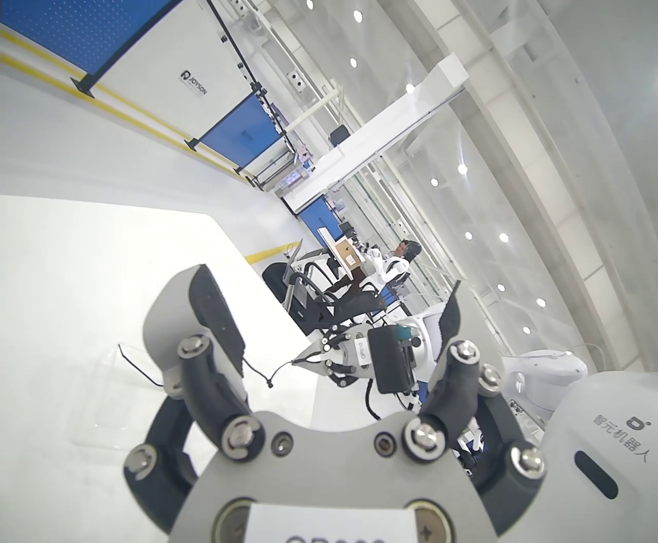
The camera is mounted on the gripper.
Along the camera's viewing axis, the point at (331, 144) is 17.7 feet out.
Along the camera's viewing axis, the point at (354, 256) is 9.1 feet out.
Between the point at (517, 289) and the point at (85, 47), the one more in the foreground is the point at (85, 47).
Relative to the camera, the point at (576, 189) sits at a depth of 13.1 feet.
